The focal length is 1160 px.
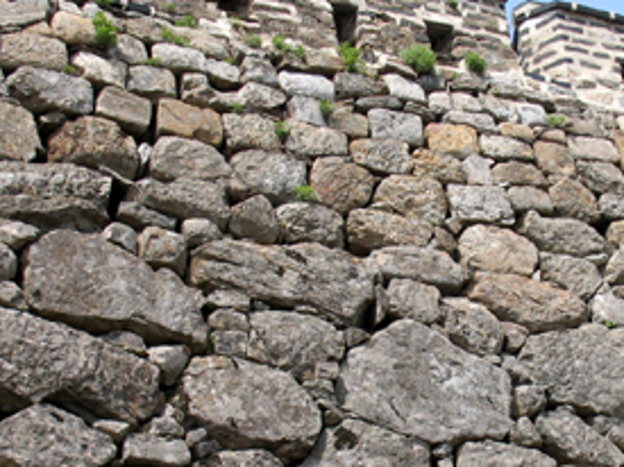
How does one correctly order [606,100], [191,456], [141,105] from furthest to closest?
[606,100]
[141,105]
[191,456]

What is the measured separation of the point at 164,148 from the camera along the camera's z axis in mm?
6652

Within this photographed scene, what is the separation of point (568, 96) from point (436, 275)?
2.22 metres

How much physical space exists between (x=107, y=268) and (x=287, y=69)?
207 centimetres

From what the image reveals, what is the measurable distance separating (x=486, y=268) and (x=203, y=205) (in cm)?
184

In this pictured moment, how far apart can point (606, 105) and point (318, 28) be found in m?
2.26

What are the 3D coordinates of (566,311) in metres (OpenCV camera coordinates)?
(1.60, 0.49, 7.15)

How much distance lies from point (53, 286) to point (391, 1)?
3.70 m

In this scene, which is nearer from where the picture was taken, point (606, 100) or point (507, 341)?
point (507, 341)

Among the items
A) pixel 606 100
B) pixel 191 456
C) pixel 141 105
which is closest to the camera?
pixel 191 456

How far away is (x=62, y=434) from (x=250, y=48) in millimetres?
2973

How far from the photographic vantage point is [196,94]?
6.99 meters

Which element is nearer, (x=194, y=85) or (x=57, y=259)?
(x=57, y=259)

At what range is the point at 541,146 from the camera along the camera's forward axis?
26.2 ft

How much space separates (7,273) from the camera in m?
5.84

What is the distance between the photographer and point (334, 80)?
24.8 ft

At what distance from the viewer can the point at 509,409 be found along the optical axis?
660cm

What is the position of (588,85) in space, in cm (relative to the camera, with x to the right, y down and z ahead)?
(208, -112, 864)

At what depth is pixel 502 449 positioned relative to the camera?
6.38m

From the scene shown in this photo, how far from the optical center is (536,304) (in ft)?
23.3

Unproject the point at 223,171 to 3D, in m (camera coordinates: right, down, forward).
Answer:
(-0.50, -0.35, 6.73)

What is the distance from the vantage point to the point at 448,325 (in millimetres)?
6772

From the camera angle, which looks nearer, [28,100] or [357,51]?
[28,100]
